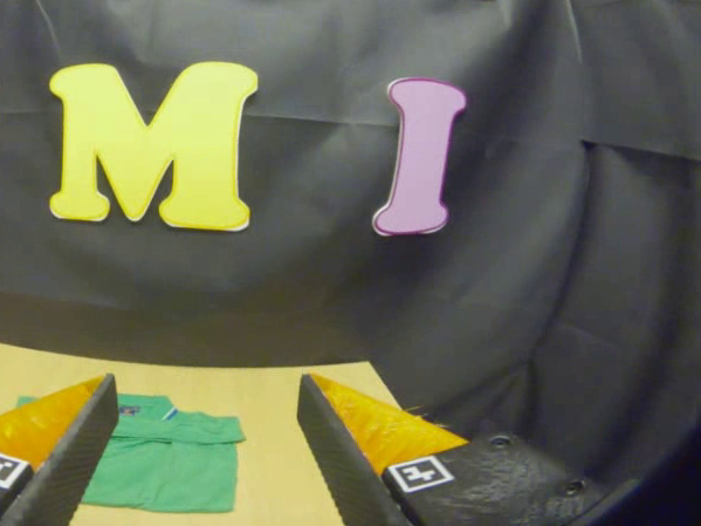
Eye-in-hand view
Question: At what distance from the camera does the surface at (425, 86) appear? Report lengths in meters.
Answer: I'd estimate 0.561 meters.

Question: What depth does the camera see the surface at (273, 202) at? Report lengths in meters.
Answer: I'd estimate 0.593 meters.

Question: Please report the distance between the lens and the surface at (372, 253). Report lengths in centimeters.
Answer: I'd say 68.4 centimeters.

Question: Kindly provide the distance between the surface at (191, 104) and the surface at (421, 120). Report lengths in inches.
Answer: Around 15.2 inches, point to point.

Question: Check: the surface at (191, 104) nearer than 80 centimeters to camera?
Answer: Yes

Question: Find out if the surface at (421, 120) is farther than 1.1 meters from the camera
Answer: No

